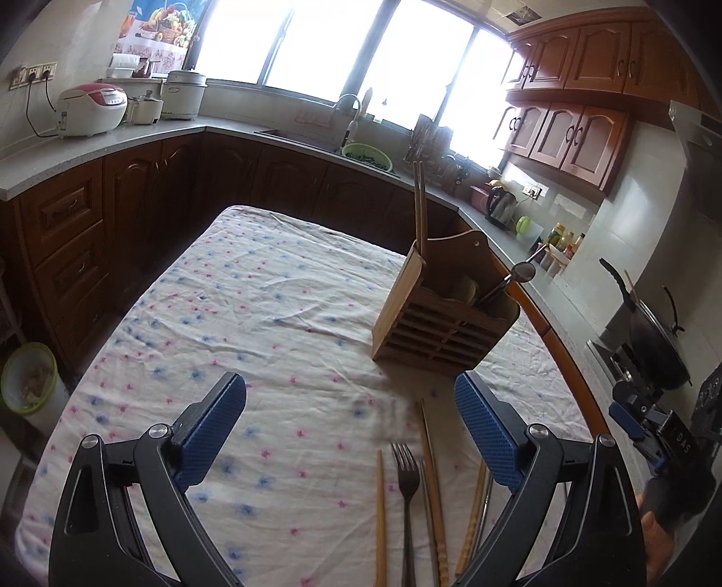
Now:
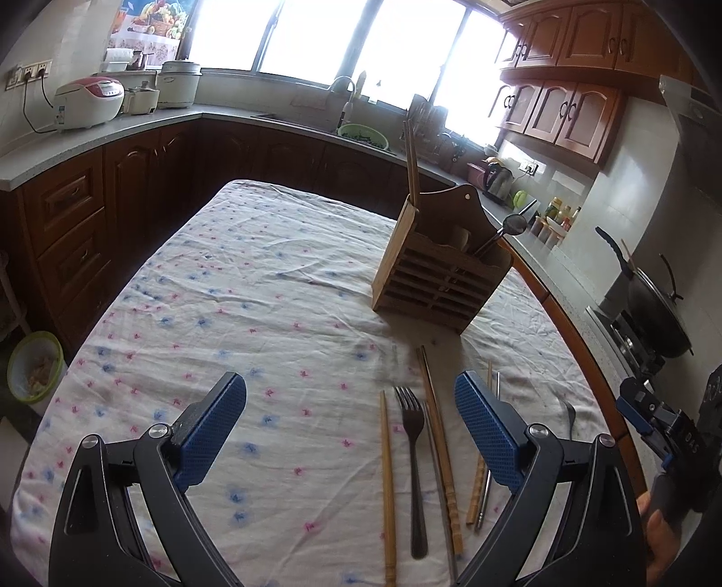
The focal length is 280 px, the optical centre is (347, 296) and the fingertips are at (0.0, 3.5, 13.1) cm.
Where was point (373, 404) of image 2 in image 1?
[369, 464]
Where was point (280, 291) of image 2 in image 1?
[276, 341]
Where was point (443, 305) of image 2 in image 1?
[445, 355]
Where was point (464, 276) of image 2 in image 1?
[469, 329]
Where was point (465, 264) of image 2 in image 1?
[471, 318]
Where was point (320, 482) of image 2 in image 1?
[316, 541]
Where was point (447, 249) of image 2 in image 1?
[453, 303]
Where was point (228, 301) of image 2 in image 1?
[223, 352]
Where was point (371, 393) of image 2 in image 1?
[368, 452]
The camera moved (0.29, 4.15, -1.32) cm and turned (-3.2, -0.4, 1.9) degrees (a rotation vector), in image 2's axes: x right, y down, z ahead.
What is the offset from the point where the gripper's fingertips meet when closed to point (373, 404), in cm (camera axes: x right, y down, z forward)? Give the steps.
Match in image 1: (369, 464)
Lens distortion: too large to triangulate
Depth ≈ 24.6 cm
Right of the camera ≈ 2.4 cm
Down from the camera ≈ 10.1 cm
From the fingertips = (right, down, depth) − fingertips = (2.4, 10.1, 24.6) − (0.0, 3.5, 13.1) = (2.4, 6.6, 11.5) cm
Would closing now pinch that exact spot? no
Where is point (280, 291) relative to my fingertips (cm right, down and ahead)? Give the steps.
Match in image 1: (276, 341)
Lens distortion: small
Corrected for the turn = (276, 341) rotated by (3.2, 0.4, -1.9) degrees = (280, 327)
Disparity in y = 327 − 291 = 36 px
Pixels from centre = 327 − 296 = 31 px
Depth = (focal length × move down − pixels from centre × move ahead) / disparity = (280 × 4.15 − 31 × (-1.32)) / 36 = (1162 − (-40.92)) / 36 = 1202.92 / 36 = 33.4 cm
Right of the camera ≈ -8.2 cm
Down from the camera ≈ -0.6 cm
From the fingertips = (right, down, depth) − fingertips = (-8.2, -0.6, 33.4) − (0.0, 3.5, 13.1) = (-8.2, -4.1, 20.3) cm
Would closing now pinch that exact spot? no
